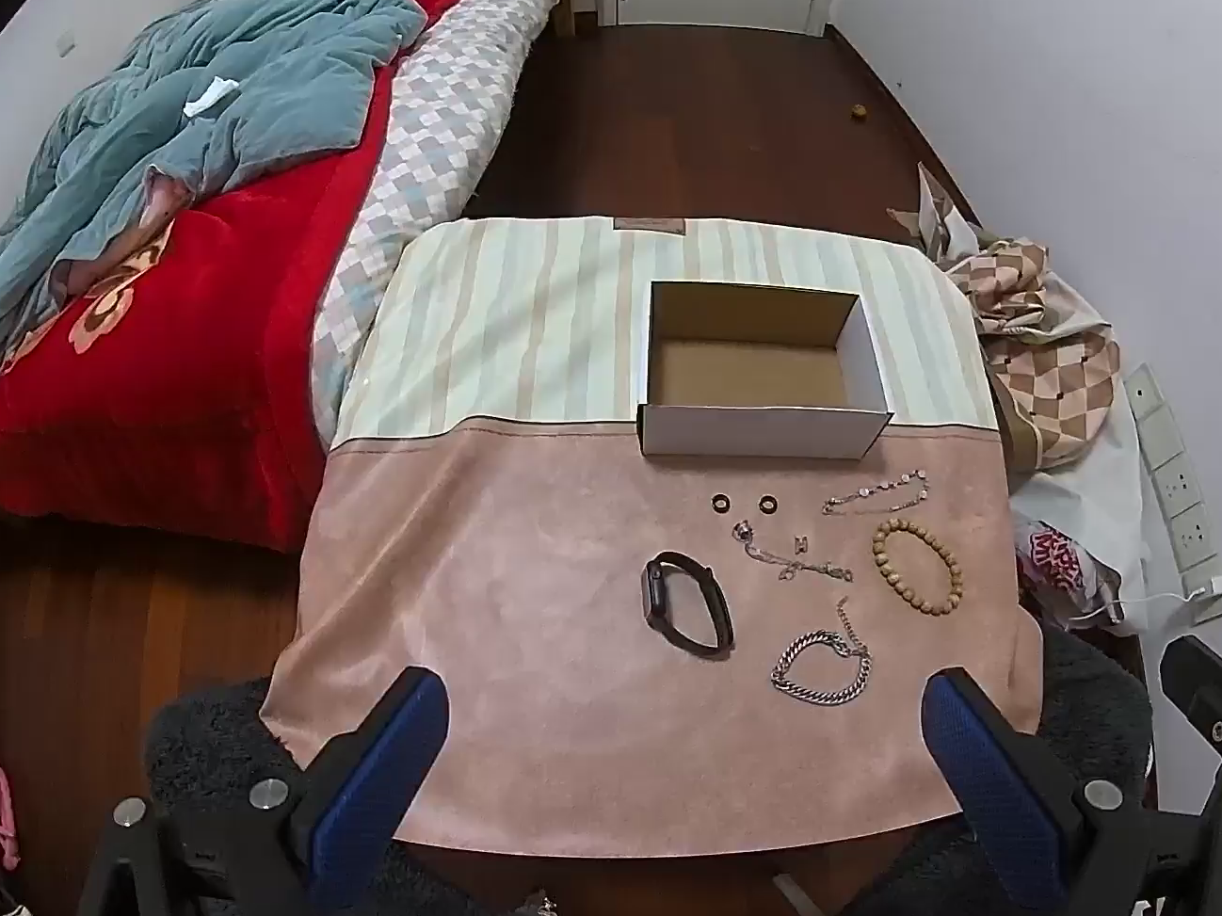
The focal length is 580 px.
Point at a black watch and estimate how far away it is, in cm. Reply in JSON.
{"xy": [658, 609], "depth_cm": 39.3}
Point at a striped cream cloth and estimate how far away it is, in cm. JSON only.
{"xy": [512, 320], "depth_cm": 48.5}
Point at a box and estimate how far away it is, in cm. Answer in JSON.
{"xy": [752, 371], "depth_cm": 48.1}
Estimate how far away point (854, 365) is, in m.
0.451
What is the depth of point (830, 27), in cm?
175.7
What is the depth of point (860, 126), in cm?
147.6
